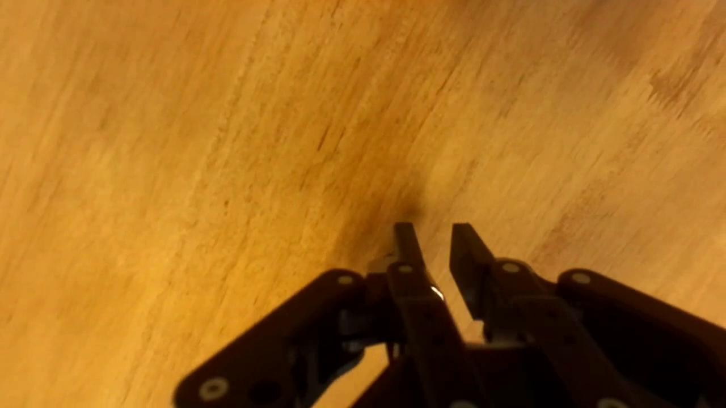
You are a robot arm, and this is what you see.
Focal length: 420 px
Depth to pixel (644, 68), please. 17.0 centimeters
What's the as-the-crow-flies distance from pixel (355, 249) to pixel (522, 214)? 7.6 centimeters
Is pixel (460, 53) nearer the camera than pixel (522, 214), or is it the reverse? pixel (460, 53)
